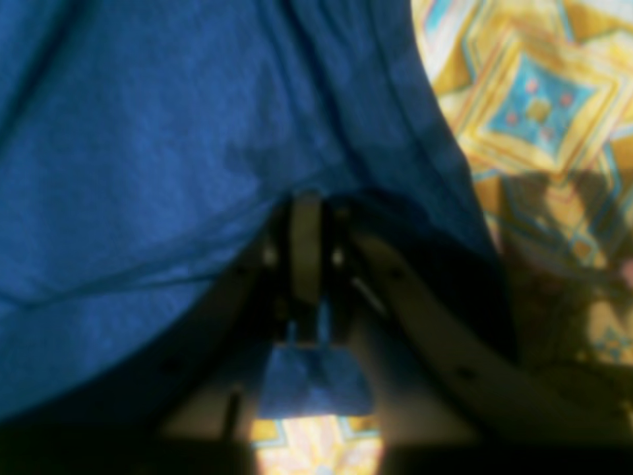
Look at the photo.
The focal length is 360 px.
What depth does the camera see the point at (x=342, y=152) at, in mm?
147 millimeters, roughly.

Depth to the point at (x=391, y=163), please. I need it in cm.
14.1 centimeters from the camera.

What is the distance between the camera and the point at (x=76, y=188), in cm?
18.8 centimeters.

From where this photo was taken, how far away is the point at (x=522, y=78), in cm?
13.8 centimeters from the camera.

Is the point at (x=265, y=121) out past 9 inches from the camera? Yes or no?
No

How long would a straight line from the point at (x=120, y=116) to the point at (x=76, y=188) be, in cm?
Best guess: 4.4 centimeters.

